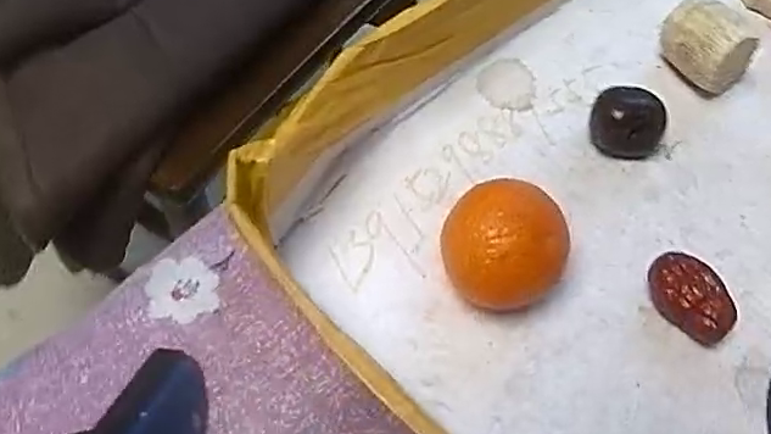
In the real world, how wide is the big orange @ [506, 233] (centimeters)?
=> Close to 3.5 centimeters.
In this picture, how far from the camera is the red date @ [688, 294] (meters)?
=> Its depth is about 0.203 meters.
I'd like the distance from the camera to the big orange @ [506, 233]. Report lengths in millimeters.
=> 189 millimeters, roughly.
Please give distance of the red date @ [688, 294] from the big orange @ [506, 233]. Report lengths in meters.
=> Roughly 0.058 meters in a straight line.
